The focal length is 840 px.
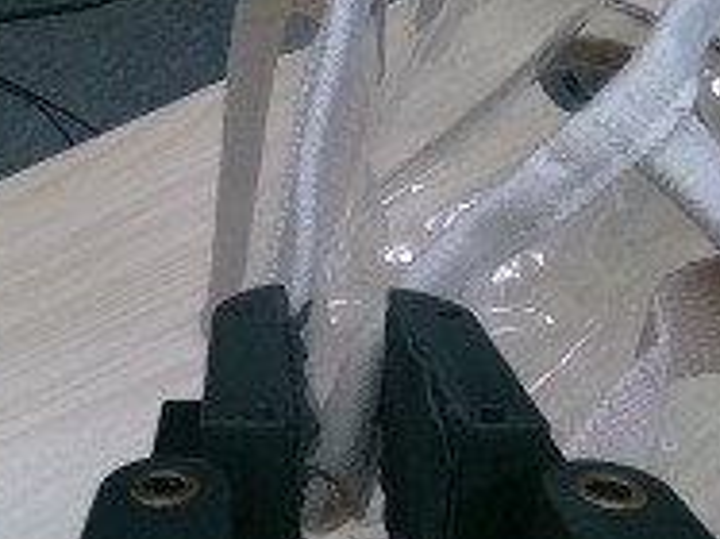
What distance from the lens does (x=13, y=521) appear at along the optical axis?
252 mm

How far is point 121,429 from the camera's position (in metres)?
0.27

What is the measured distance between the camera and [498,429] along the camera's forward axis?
7.8 centimetres

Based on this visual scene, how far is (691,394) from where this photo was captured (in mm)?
301

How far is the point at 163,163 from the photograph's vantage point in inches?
13.24

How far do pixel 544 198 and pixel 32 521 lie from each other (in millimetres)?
212

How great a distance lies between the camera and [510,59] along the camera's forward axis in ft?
1.26

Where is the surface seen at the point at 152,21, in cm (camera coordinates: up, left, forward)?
(39.3, 33.2, 131.5)

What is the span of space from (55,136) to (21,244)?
0.95 metres

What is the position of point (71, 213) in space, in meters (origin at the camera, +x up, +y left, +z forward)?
(0.022, 0.114, 0.320)

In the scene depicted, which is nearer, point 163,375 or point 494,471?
point 494,471

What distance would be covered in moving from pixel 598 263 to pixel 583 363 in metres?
0.04

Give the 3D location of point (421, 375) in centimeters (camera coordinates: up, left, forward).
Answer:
(-1.1, -0.6, 8.8)

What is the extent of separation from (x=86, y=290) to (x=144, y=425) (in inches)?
2.37

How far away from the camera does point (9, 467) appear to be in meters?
0.26

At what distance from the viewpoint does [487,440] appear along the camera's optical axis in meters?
0.08

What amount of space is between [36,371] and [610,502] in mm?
249

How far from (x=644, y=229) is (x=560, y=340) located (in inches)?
2.47

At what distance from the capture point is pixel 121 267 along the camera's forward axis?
0.31 meters
